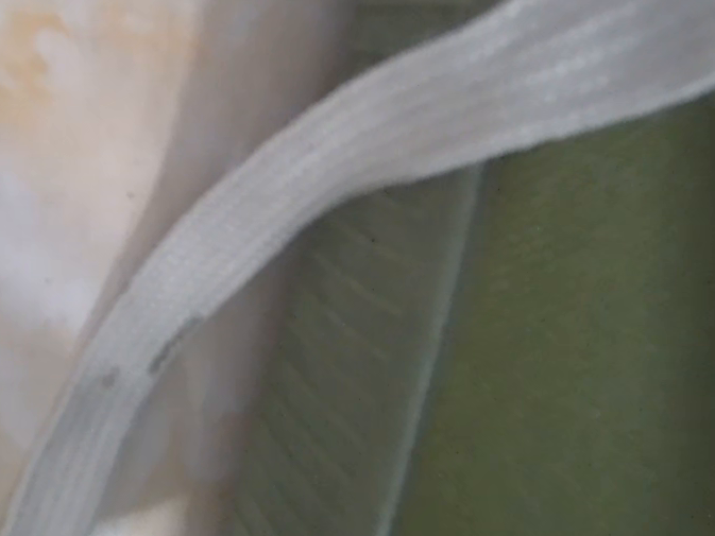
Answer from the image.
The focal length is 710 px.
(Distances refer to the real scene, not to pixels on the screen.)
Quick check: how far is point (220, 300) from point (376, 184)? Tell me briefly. From point (220, 300) to point (376, 184) it is 1.0 inches.
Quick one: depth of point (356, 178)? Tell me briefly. Point (356, 178) is at a depth of 3.5 inches.
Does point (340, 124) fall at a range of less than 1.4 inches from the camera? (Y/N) N
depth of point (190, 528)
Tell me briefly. The depth of point (190, 528) is 4.3 inches.
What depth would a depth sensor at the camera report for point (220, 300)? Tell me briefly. The camera sees point (220, 300) at a depth of 3.7 inches.
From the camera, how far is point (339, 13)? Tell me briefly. The camera depth at point (339, 13) is 3.7 inches.
